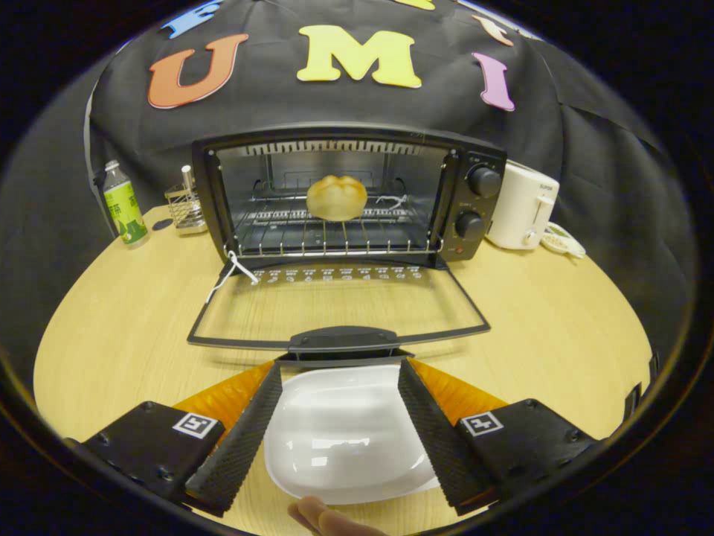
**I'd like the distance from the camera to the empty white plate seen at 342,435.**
~5.3in.

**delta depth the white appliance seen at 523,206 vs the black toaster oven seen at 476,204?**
~2.4in.

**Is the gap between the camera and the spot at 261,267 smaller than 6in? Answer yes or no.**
No.

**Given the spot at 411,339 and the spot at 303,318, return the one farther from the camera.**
The spot at 303,318.

